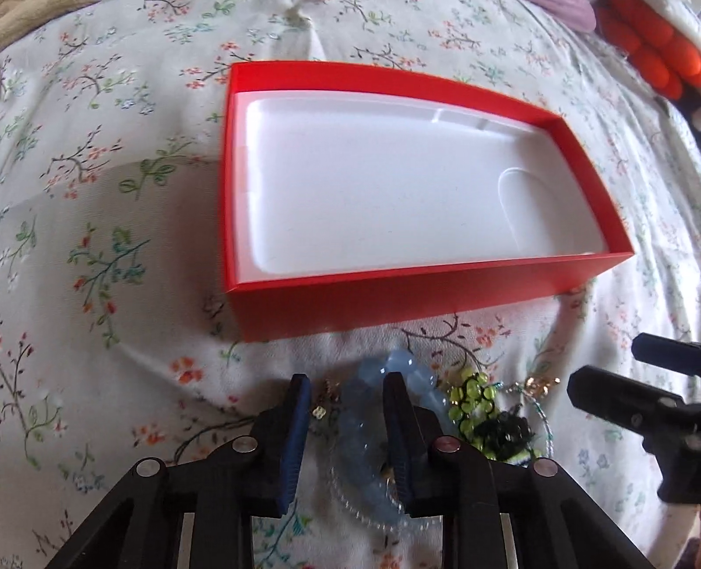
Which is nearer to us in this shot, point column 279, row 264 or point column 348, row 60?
point column 279, row 264

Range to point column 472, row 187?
12.7 centimeters

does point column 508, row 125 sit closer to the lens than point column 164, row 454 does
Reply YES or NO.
NO

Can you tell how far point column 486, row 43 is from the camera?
23.2 centimeters

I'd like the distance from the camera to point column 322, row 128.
11.3 centimeters

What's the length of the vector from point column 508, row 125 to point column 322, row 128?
10.2 centimeters

